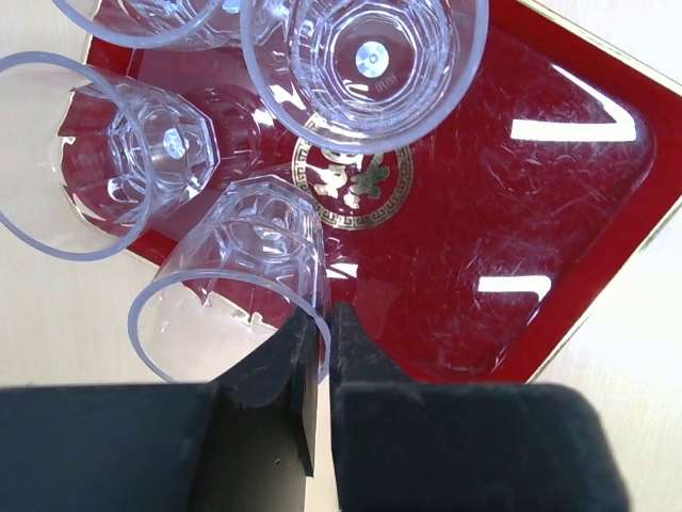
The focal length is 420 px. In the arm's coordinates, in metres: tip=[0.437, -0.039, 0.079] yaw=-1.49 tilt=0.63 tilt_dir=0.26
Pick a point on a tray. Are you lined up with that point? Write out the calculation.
Tray: pixel (476, 239)
Going straight down, the gripper lands at: (346, 264)
Offset right in the image ≈ 0.060 m
Offset up in the image ≈ 0.014 m
Image right, in the arm's axes = (cos(yaw), sin(yaw)) = (cos(-1.49), sin(-1.49)) = (0.081, -0.997)
Image up, in the arm's axes = (-sin(yaw), cos(yaw)) = (0.997, 0.081)
Move = offset right · image right + offset up · image up = 0.060 · (0.081, -0.997) + 0.014 · (0.997, 0.081) = (0.019, -0.059) m
Target = tip + move = (0.437, -0.039) + (0.019, -0.059) = (0.456, -0.098) m
Length of the move = √(0.019² + (-0.059)²) = 0.062 m
Lined up (within 0.02 m)? 0.062 ≥ 0.02, so no
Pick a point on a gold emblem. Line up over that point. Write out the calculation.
Gold emblem: pixel (358, 192)
Going straight down, the gripper lands at: (346, 264)
Offset right in the image ≈ 0.006 m
Offset up in the image ≈ 0.036 m
Image right, in the arm's axes = (cos(yaw), sin(yaw)) = (cos(-1.49), sin(-1.49)) = (0.081, -0.997)
Image up, in the arm's axes = (-sin(yaw), cos(yaw)) = (0.997, 0.081)
Move = offset right · image right + offset up · image up = 0.006 · (0.081, -0.997) + 0.036 · (0.997, 0.081) = (0.036, -0.003) m
Target = tip + move = (0.437, -0.039) + (0.036, -0.003) = (0.473, -0.042) m
Length of the move = √(0.036² + (-0.003)²) = 0.036 m
Already lined up (within 0.02 m)? 0.036 ≥ 0.02, so no
